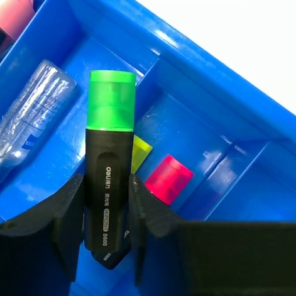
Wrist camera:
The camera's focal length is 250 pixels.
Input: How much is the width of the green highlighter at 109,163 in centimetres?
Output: 2.5 centimeters
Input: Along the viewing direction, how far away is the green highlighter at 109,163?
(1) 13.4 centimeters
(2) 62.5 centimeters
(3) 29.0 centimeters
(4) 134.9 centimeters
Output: (1) 13.4 centimeters
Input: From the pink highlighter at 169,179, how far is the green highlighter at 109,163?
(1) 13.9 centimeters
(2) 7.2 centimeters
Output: (2) 7.2 centimeters
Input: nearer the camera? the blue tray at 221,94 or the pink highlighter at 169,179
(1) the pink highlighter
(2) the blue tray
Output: (2) the blue tray
